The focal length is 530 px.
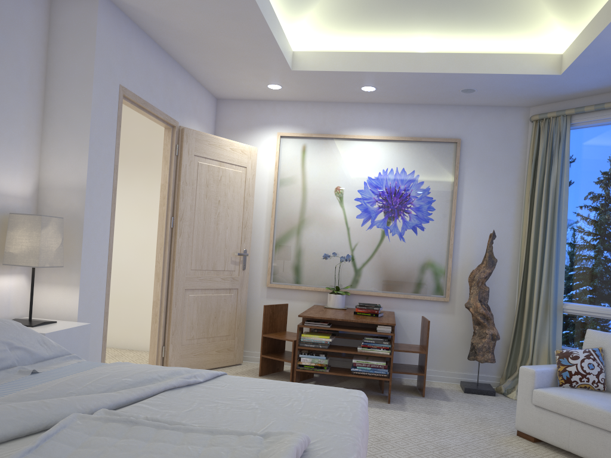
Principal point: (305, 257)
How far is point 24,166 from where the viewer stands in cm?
295

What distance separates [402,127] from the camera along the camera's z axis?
15.8ft

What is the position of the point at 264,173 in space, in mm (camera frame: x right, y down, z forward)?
(-389, -801, 5027)

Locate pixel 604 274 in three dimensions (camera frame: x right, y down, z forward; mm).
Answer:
(2363, 136, 4172)

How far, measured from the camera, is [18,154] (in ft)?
9.50

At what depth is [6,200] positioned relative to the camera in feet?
9.30

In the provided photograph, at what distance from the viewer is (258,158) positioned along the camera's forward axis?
5039 millimetres

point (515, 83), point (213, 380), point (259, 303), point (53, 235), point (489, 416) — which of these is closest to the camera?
point (213, 380)

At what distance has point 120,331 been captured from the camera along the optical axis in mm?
5247

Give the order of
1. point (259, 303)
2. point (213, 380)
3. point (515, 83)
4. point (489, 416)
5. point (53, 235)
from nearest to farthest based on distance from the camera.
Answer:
point (213, 380) → point (53, 235) → point (489, 416) → point (515, 83) → point (259, 303)

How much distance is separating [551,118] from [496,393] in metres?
2.37

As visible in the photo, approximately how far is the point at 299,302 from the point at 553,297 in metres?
2.19

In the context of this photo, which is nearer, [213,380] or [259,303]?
[213,380]

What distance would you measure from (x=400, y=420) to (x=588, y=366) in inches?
48.3

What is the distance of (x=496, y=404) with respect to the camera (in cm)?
415

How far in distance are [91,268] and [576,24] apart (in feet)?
11.8

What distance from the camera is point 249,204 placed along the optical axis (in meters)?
4.85

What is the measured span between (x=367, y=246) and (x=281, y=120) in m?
1.44

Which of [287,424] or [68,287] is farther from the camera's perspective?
[68,287]

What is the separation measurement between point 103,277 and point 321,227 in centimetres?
220

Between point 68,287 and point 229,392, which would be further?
point 68,287

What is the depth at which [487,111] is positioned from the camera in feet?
15.5

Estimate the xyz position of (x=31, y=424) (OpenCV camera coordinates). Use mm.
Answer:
(-780, 476, 1506)
